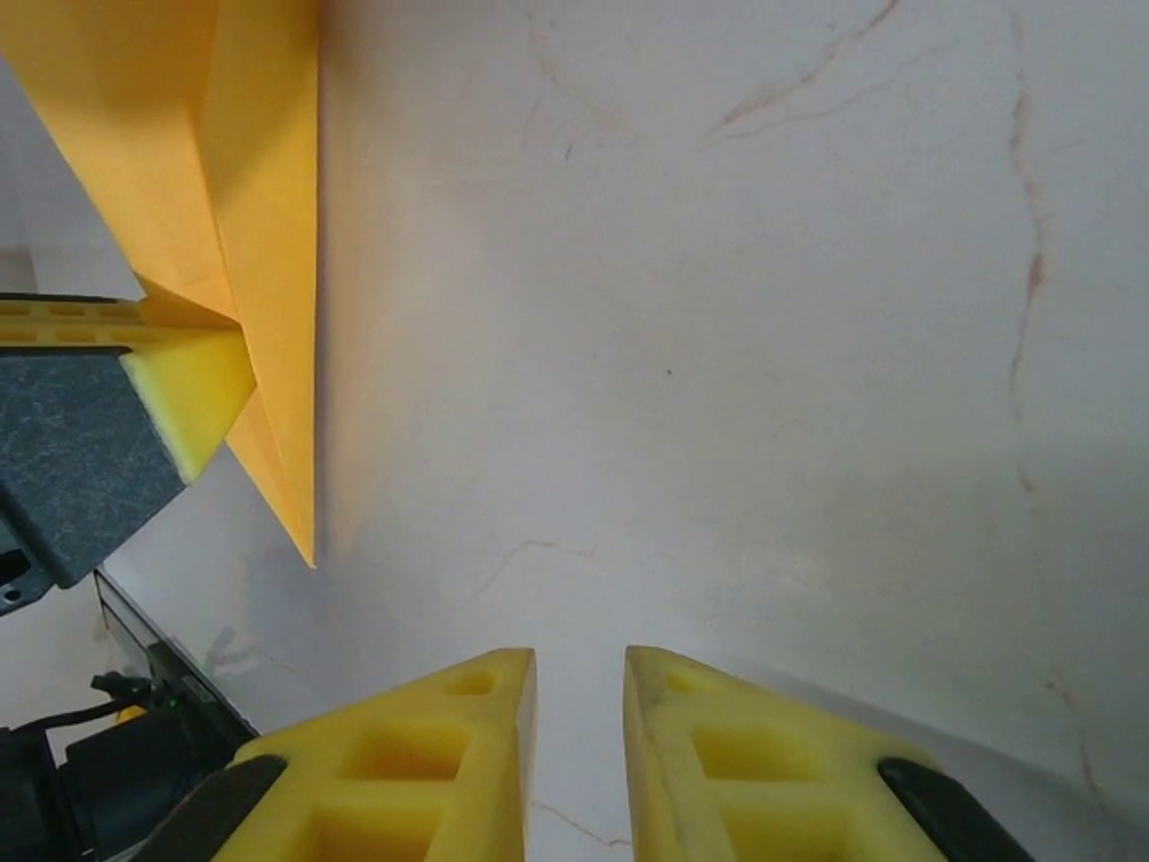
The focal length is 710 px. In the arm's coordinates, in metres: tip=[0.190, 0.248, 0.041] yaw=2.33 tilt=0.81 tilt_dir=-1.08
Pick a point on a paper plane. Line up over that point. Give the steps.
Paper plane: at (198, 162)
Spot straight below the gripper: (717, 602)
Error right in the picture ≈ -0.116 m
Error up in the picture ≈ 0.073 m
Picture right, in the arm's axes = (cos(yaw), sin(yaw)) = (cos(2.33), sin(2.33)) = (-0.688, 0.725)
Picture up, in the arm's axes = (-sin(yaw), cos(yaw)) = (-0.725, -0.688)
Move = error right × picture right + error up × picture up = -0.116 × (-0.688, 0.725) + 0.073 × (-0.725, -0.688) = (0.027, -0.134) m
Goal = tip + move = (0.190, 0.248) + (0.027, -0.134) = (0.217, 0.114) m
Distance to move = √(0.027² + (-0.134)²) = 0.137 m
Lined up before the move (within 0.02 m)? 0.137 ≥ 0.02, so no
